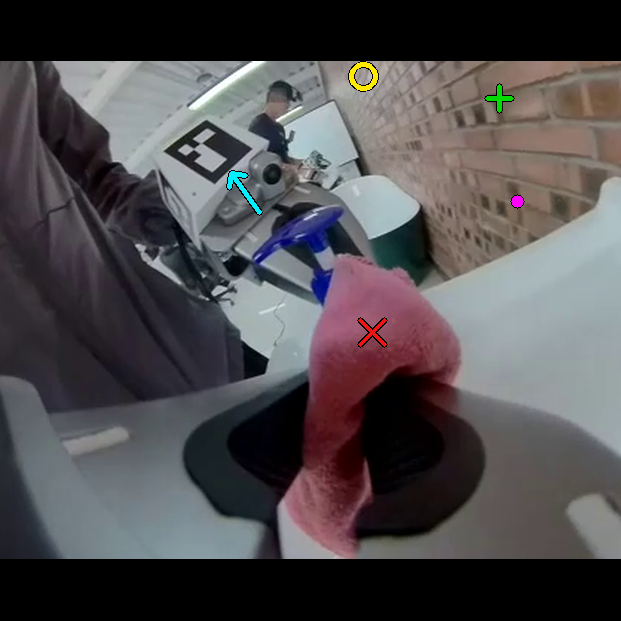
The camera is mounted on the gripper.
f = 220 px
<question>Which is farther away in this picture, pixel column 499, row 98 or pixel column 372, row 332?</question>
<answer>Pixel column 499, row 98</answer>
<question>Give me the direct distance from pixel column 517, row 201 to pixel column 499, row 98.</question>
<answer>231 millimeters</answer>
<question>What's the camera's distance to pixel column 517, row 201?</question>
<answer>339 millimeters</answer>
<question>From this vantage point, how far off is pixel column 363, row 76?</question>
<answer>851 millimeters</answer>
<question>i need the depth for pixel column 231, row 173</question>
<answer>140 millimeters</answer>
